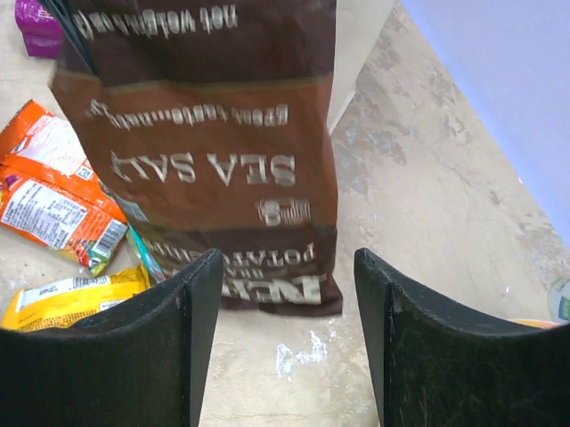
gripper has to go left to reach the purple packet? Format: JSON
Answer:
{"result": true}
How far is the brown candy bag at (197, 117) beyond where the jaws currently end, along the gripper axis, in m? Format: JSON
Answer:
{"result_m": 0.068}
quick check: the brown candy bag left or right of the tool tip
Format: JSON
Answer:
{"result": "left"}
